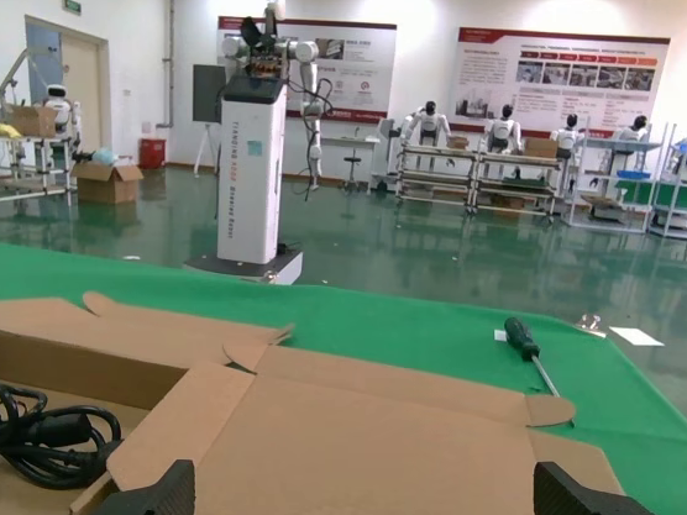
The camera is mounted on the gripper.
**From the camera's point of view, is the lid seen at (387,455) more than 80cm away?
Options: Yes | No**
No

**Need depth of pixel (615,159) from the camera.
Options: 2314cm | 297cm | 589cm | 1167cm**
589cm

**I'd like the distance from the camera to pixel (656,216).
Options: 273cm | 130cm | 1211cm | 575cm**
575cm

**How far into the scene is pixel (26,96), counting from the camera?
Options: 514cm | 880cm | 300cm | 175cm**
514cm

**which one closer to camera, pixel (501,493) or pixel (176,83)?
Options: pixel (176,83) | pixel (501,493)**
pixel (501,493)

